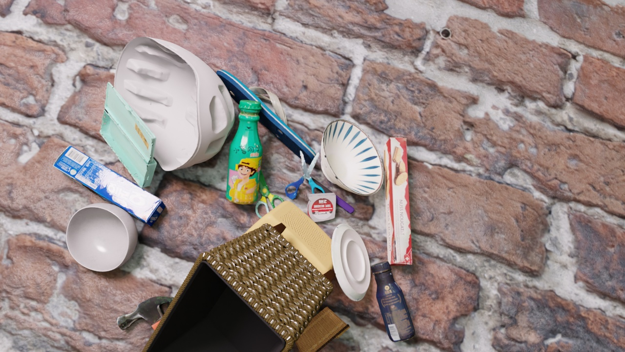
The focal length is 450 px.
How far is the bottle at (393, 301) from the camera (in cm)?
92.9
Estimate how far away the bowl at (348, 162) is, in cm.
96.8
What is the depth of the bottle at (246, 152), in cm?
92.1
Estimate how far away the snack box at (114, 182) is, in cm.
92.7
